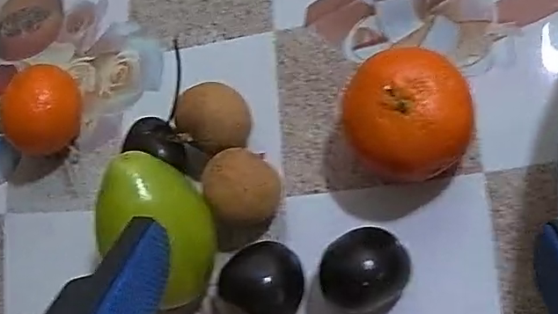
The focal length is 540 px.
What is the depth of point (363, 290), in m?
0.143
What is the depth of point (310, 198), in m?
0.177
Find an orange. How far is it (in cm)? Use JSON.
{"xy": [405, 108], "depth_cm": 14.6}
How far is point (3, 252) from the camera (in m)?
0.193
